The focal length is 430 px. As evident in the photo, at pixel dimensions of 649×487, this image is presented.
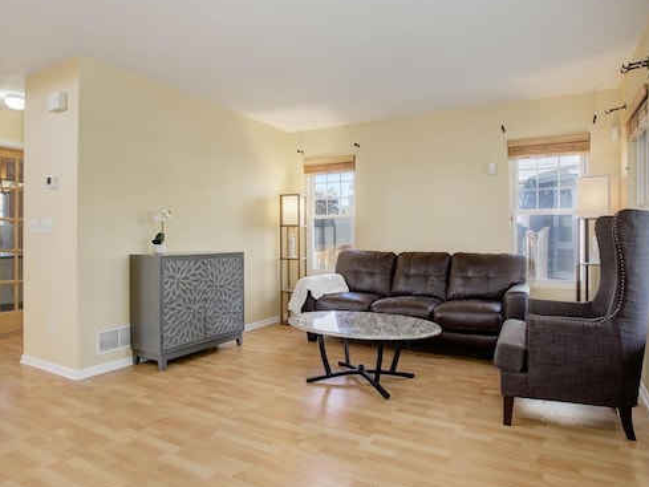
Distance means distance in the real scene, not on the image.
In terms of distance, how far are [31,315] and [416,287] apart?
360 centimetres

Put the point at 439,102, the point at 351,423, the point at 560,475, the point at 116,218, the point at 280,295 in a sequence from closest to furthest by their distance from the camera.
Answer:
1. the point at 560,475
2. the point at 351,423
3. the point at 116,218
4. the point at 439,102
5. the point at 280,295

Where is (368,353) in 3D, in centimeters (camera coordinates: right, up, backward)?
(42, -104, -408)

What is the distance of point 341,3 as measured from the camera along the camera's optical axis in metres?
2.58

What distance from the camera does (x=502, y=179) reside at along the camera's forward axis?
4.56 m

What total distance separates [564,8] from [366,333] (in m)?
2.43

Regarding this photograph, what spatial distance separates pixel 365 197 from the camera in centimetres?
532

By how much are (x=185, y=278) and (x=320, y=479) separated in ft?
7.76

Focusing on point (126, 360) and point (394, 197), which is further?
point (394, 197)

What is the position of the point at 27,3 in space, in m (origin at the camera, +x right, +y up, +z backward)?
(-1.80, 1.46, -2.63)

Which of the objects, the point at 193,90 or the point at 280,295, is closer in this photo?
the point at 193,90

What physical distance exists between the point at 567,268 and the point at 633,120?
1.67m

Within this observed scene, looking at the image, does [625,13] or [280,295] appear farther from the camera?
[280,295]

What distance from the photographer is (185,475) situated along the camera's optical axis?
2.03 meters

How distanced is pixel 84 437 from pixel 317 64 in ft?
9.99

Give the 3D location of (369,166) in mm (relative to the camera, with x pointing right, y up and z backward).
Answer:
(566, 959, -5287)

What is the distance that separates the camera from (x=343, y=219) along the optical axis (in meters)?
5.58

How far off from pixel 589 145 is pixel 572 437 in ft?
9.77

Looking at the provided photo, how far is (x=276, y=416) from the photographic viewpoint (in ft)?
8.78

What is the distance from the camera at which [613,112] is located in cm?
396

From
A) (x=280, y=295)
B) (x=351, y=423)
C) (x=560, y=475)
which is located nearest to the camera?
(x=560, y=475)

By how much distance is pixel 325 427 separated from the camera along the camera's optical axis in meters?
2.50

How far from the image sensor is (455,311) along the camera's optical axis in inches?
150
